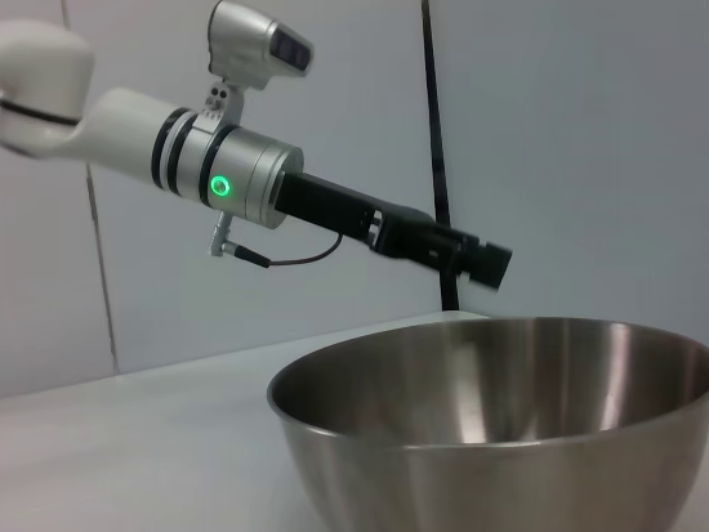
From the viewpoint of this photo, the spot at (97, 223) is 78.2 cm away.
Straight-line distance, the spot at (97, 223) to the spot at (377, 70): 35.6 cm.
The depth of the spot at (239, 290) is 86.0 cm.
